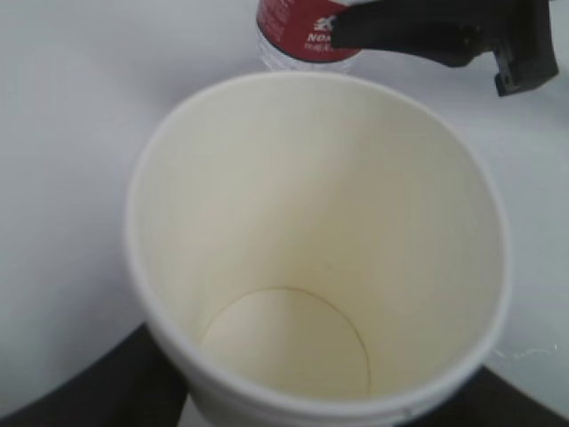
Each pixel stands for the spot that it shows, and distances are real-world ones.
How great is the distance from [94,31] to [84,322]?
213mm

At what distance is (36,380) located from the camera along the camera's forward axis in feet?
0.490

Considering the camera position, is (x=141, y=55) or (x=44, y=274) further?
(x=141, y=55)

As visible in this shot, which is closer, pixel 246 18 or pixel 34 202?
pixel 34 202

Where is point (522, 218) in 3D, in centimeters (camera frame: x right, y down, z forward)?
(14.0, 1.1, 25.9)

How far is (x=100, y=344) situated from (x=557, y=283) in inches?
8.70

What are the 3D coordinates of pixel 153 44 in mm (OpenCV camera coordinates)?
(-90, -106, 302)

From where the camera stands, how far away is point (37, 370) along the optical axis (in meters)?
0.151

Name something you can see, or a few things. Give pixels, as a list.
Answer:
- cup (311, 222)

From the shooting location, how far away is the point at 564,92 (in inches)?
15.12

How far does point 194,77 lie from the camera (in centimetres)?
28.5

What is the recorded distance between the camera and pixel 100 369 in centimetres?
8.0

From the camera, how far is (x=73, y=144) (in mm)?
225

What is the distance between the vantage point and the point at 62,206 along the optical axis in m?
0.198

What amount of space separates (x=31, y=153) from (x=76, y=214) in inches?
1.80

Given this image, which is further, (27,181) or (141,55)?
(141,55)

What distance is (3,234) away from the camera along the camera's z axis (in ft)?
0.599

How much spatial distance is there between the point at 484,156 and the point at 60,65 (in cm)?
27.5
